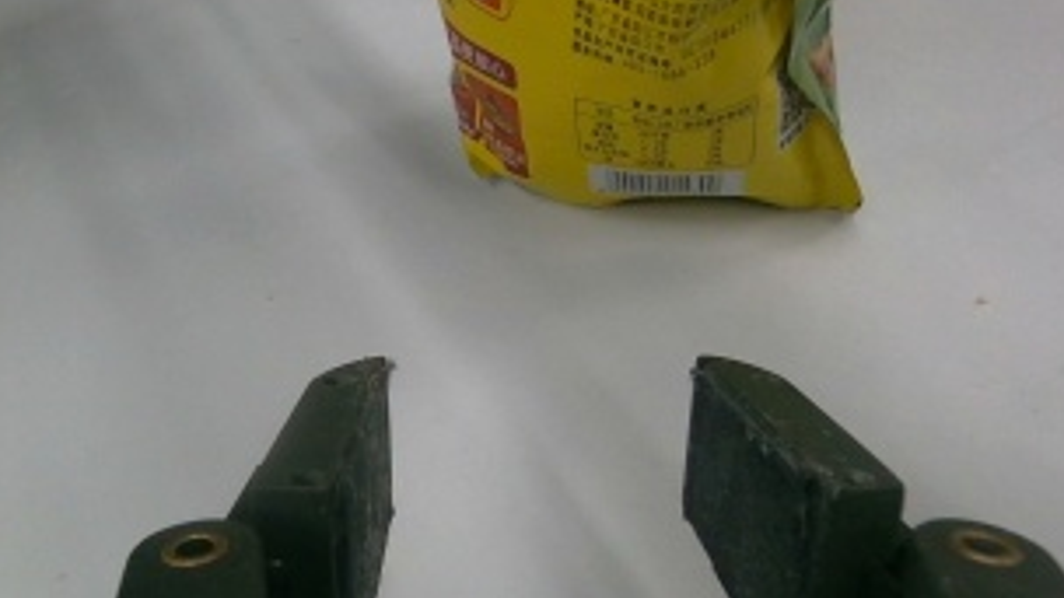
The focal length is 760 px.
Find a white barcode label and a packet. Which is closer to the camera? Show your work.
White barcode label: at (614, 180), depth: about 17.3 cm
Packet: at (645, 68), depth: about 13.8 cm
Comparison: 13.8 < 17.3
Answer: packet
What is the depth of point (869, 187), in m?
0.183
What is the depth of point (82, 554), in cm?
17.4
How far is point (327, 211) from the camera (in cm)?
21.5
